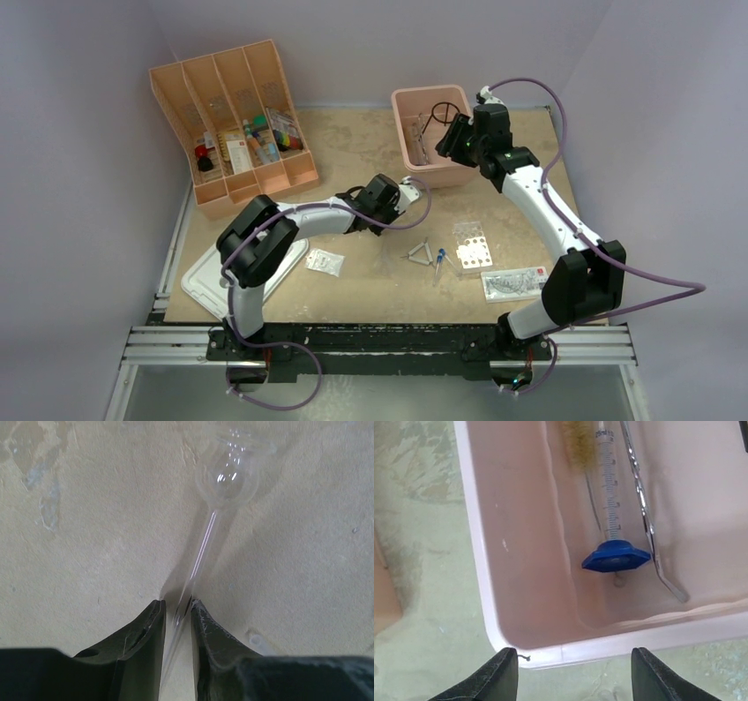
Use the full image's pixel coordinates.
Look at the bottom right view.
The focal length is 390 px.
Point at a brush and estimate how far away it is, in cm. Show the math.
Pixel: (575, 435)
Opposite edges: (561, 434), (593, 428)
Size in pixels = √((593 - 561)² + (434 - 428)²) = 33 px
Real size ≈ 3.1 cm
Depth = focal length · real size / size in pixels = 390 · 3.1 / 33 = 36.6 cm
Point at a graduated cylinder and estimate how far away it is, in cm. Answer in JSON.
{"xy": [610, 502], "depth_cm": 32.8}
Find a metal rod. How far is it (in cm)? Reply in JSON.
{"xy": [643, 502], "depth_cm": 33.9}
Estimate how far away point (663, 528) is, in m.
0.338
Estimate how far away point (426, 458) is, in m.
0.458
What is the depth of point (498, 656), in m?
0.132
